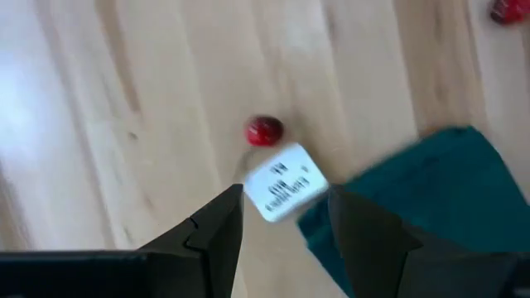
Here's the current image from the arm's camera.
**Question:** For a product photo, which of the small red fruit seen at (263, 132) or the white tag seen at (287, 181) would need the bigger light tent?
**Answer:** the white tag

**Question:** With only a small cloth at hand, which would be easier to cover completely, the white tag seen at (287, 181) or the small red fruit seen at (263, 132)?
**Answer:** the small red fruit

